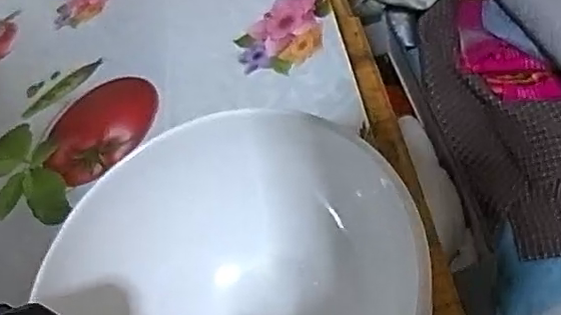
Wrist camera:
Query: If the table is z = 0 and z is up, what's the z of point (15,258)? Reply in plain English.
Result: Measured up from the table, point (15,258) is at 0.0 cm.
